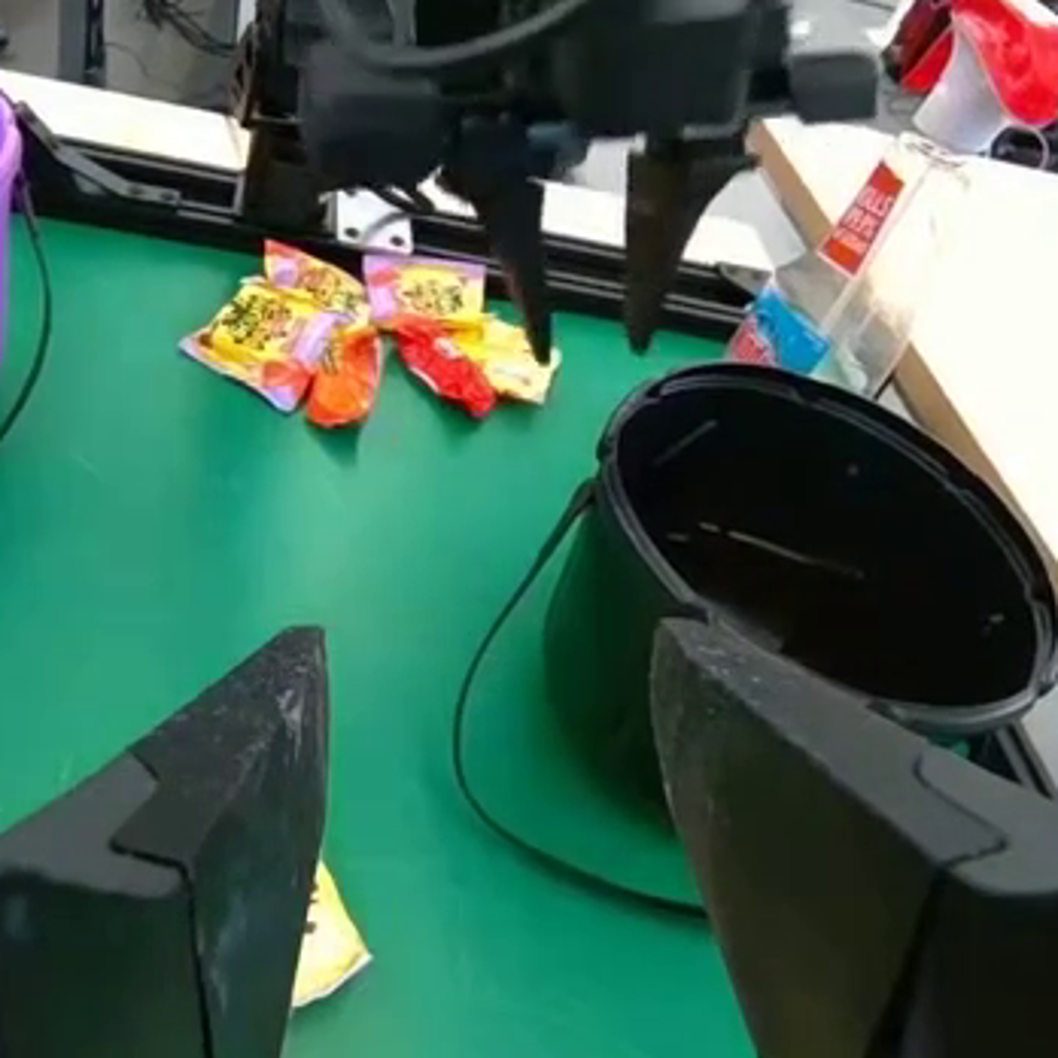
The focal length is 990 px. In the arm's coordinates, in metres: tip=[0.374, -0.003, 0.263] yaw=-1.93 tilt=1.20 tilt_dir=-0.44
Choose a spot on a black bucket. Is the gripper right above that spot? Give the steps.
Black bucket: pixel (788, 518)
Where the gripper would land: below the image
Gap right in the image ≈ 0.218 m
Gap up in the image ≈ 0.271 m
Image right, in the arm's axes = (cos(yaw), sin(yaw)) = (cos(-1.93), sin(-1.93)) = (-0.352, -0.936)
Image up, in the arm's axes = (-sin(yaw), cos(yaw)) = (0.936, -0.352)
Move = gap right * image right + gap up * image up = 0.218 * (-0.352, -0.936) + 0.271 * (0.936, -0.352) = (0.177, -0.299) m
Target = tip + move = (0.374, -0.003) + (0.177, -0.299) = (0.551, -0.302) m
Length of the move = sqrt(0.177^2 + (-0.299)^2) = 0.347 m
Lined up (within 0.02 m)? 0.347 >= 0.02, so no
